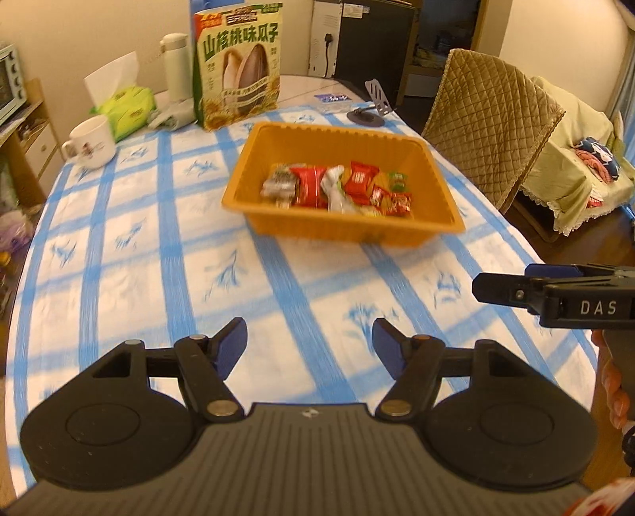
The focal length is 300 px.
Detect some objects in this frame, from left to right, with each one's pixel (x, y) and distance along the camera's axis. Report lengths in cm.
white mug: [92, 141]; 39.8 cm
green tissue pack: [129, 110]; 49.4 cm
white thermos bottle: [174, 51]; 53.7 cm
sunflower seed bag: [236, 65]; 46.6 cm
red snack packet: [309, 195]; 37.7 cm
red snack packet: [359, 200]; 39.8 cm
red snack packet: [362, 175]; 40.0 cm
black refrigerator: [375, 35]; 83.0 cm
red snack packet: [378, 193]; 39.7 cm
red snack packet: [401, 206]; 38.3 cm
orange plastic bin: [435, 211]; 35.7 cm
quilted beige chair: [487, 118]; 73.0 cm

